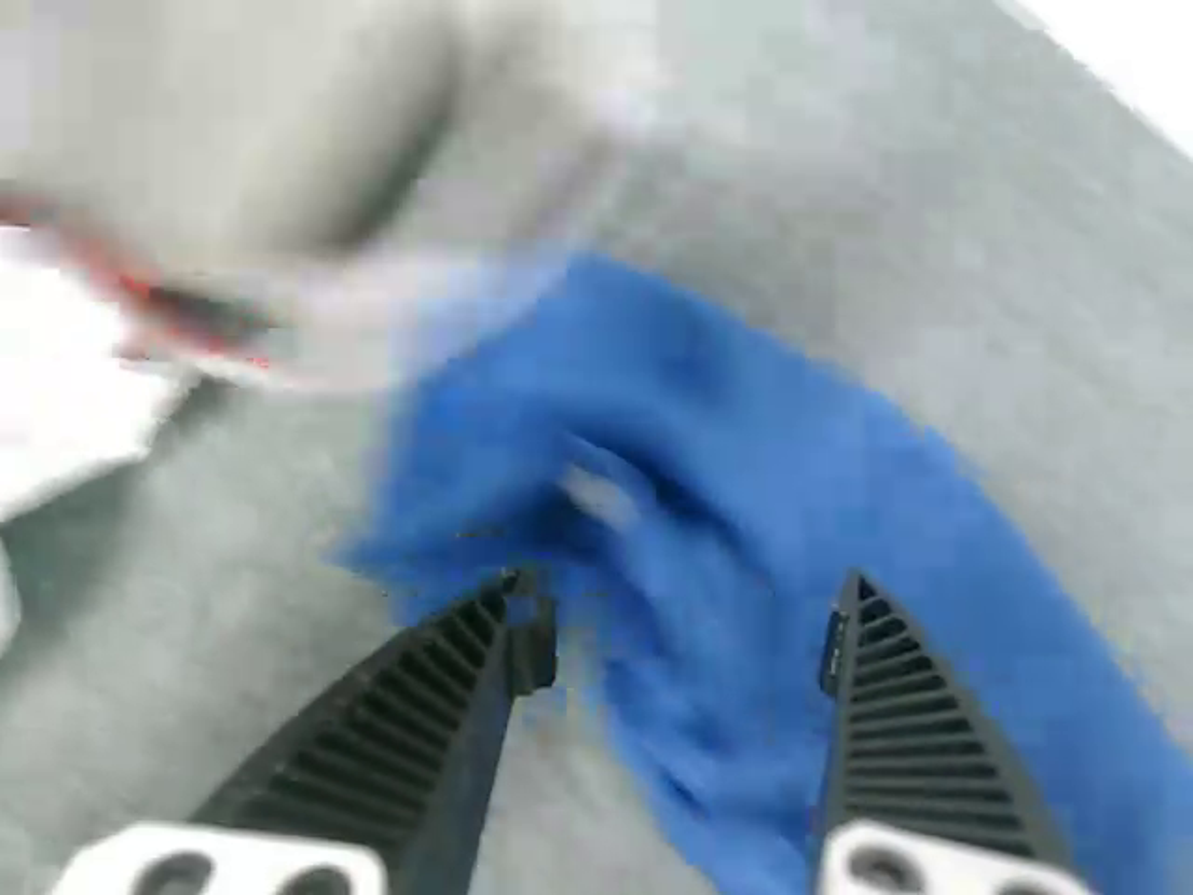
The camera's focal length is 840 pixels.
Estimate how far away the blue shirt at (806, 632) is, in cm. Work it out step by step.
Actual span ≈ 14.0 cm
Opposite edges: (654, 813), (956, 455)
Apparent span = √((956 − 654)² + (813 − 455)²) = 468 px
Depth = focal length × actual span / apparent span = 840 × 14.0 / 468 = 25.1 cm
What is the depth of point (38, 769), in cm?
22.7
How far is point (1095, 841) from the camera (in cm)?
24.4
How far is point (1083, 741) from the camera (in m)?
0.250
